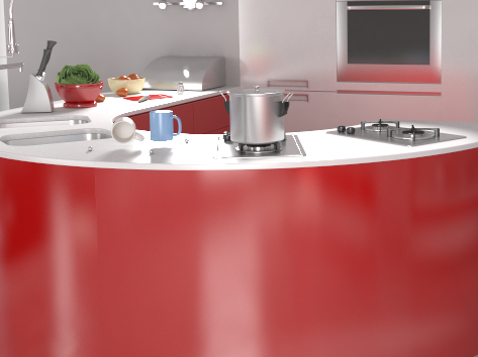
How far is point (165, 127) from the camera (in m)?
3.092
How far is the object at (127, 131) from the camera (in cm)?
309.3
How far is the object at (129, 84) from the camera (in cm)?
493.1
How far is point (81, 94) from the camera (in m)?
4.281
